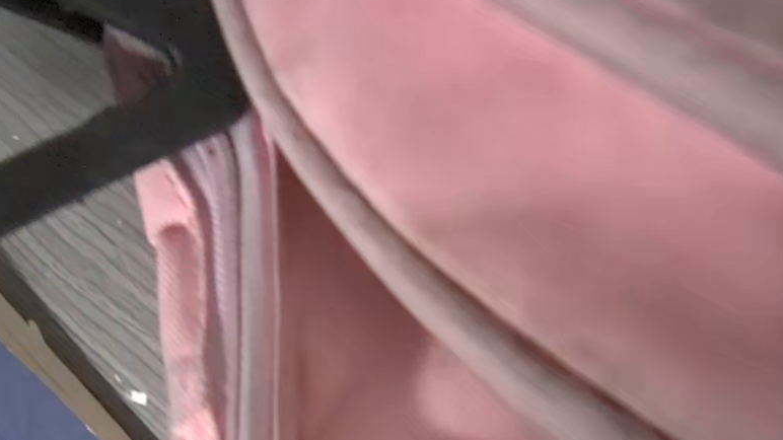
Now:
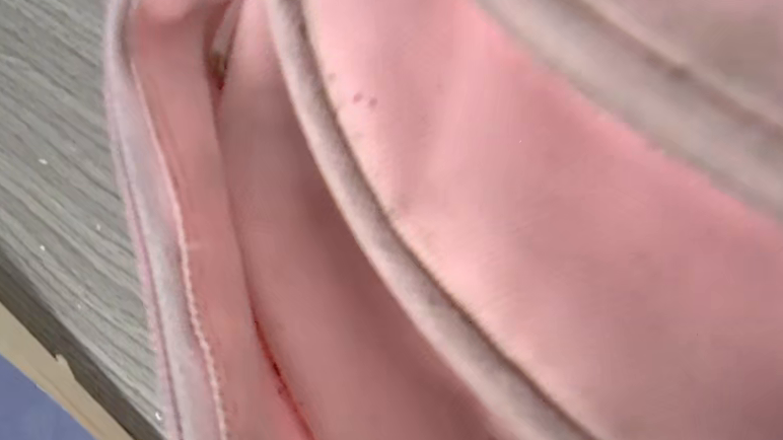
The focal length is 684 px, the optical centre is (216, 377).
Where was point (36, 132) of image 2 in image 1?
[10, 112]
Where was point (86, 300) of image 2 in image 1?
[55, 270]
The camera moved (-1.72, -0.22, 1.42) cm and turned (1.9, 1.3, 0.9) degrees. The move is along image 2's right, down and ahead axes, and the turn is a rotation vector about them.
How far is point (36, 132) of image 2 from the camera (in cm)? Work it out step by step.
Same point in image 1: (10, 112)
Lens distortion: small, but non-square pixels can throw off triangulation
Depth ≈ 19.2 cm
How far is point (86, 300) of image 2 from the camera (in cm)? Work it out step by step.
Same point in image 1: (55, 270)
Lens distortion: small
Corrected for the turn = (55, 270) rotated by (-1.9, -1.3, -0.9) degrees = (38, 295)
Shift in x = 38 − 86 = -48 px
Pixels from centre = 38 − 216 = -178 px
Depth = (focal length × move right − pixels from centre × move ahead) / shift = (684 × (-1.72) − (-178) × 1.42) / (-48) = (-1176.48 − (-252.76)) / (-48) = -923.72 / (-48) = 19.2 cm
